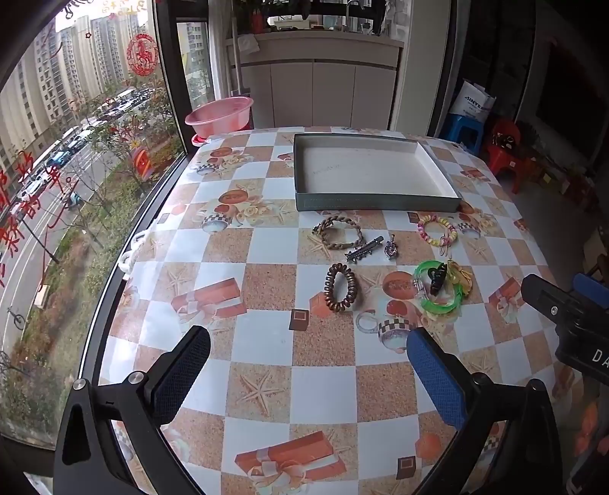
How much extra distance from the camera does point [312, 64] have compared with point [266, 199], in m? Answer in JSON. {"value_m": 0.795}
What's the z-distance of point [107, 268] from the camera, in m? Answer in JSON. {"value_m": 0.714}
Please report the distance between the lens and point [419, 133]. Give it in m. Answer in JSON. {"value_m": 1.414}
